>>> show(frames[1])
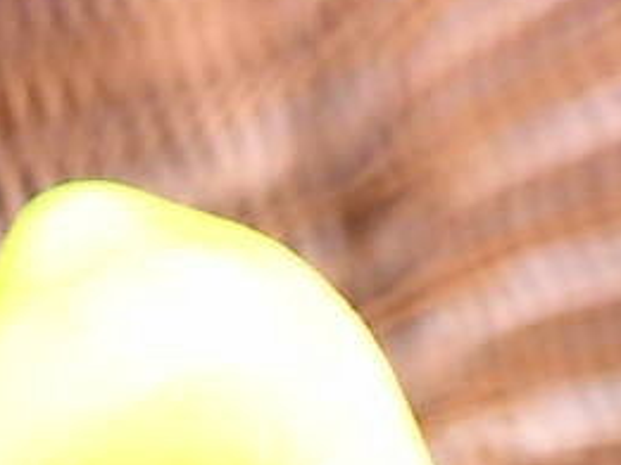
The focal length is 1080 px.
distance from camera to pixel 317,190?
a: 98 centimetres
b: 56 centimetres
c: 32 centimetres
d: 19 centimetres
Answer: d
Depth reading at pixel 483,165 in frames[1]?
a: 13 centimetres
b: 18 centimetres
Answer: b
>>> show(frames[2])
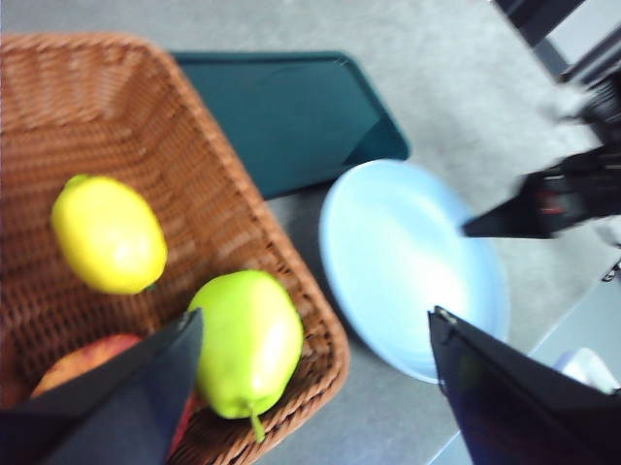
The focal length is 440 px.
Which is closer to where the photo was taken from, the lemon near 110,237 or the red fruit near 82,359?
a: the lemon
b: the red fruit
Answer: b
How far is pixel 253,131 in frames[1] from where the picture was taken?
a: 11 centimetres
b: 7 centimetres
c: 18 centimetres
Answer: c
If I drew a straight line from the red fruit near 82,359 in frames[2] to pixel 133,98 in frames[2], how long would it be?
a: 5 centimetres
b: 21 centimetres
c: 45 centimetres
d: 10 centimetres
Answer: b
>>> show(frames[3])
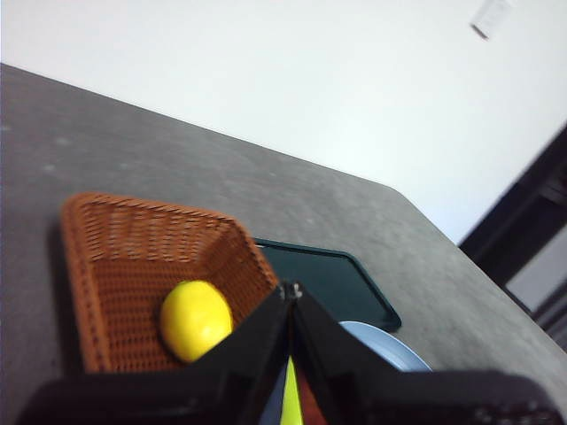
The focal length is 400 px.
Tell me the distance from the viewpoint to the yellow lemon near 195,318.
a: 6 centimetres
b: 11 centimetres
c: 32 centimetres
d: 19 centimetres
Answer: c
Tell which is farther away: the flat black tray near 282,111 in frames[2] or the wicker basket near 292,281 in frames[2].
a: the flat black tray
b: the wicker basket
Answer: a
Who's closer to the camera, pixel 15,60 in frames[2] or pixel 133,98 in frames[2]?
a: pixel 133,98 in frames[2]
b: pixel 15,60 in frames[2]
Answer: b
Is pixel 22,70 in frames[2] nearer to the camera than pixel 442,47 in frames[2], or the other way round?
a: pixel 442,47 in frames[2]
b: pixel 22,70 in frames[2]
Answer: b
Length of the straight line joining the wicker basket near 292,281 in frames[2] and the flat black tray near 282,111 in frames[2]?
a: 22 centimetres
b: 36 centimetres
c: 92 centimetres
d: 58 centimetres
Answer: a
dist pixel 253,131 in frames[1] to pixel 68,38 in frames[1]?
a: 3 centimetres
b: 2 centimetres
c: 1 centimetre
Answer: a
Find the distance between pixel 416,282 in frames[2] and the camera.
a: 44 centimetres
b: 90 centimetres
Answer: a
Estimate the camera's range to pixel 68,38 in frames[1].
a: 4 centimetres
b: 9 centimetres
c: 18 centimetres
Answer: c
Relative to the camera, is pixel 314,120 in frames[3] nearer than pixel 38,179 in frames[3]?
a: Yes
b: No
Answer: b
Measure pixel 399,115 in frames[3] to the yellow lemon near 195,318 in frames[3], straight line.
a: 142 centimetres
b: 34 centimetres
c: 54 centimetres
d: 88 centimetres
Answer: d
